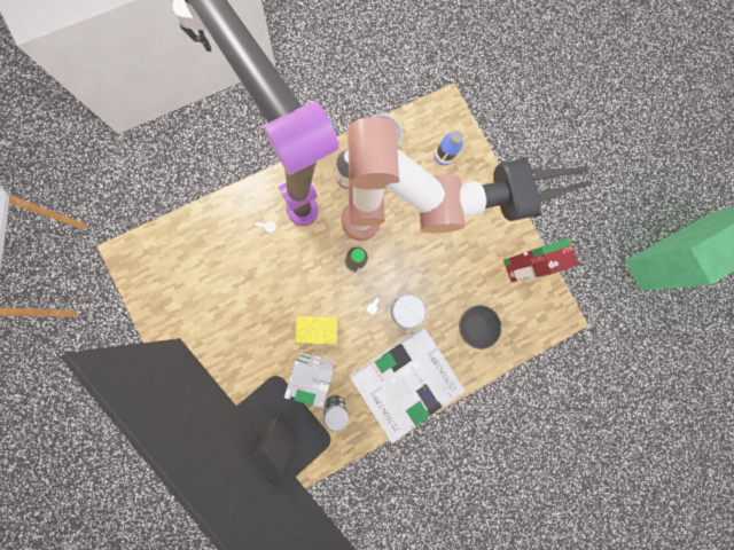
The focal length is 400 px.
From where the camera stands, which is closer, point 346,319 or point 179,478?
point 179,478

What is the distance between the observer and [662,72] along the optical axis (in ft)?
6.921

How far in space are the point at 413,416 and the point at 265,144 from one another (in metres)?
1.454

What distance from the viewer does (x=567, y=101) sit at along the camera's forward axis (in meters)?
2.041

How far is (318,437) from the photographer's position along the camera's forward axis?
96.2cm

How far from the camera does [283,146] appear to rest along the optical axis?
1.422ft

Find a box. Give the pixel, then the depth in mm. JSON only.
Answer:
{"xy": [406, 384], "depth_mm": 933}

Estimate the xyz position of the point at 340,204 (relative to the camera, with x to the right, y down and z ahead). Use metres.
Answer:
(-0.070, -0.183, 1.038)

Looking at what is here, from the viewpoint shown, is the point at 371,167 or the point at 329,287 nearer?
the point at 371,167

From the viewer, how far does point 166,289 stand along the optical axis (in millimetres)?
976

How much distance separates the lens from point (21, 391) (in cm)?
166.6

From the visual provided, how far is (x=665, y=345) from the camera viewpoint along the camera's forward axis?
194.7cm

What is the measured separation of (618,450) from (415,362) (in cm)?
153.8

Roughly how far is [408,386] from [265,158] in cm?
135.7

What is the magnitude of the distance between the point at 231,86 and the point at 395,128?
1607mm

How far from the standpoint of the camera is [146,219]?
1.788 meters

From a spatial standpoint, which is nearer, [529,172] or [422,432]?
[529,172]

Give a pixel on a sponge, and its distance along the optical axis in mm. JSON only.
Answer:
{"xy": [315, 330], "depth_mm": 967}

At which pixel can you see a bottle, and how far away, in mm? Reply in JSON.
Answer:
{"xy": [356, 259], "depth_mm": 906}

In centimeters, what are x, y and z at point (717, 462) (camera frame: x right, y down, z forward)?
(166.8, 89.3, 190.6)
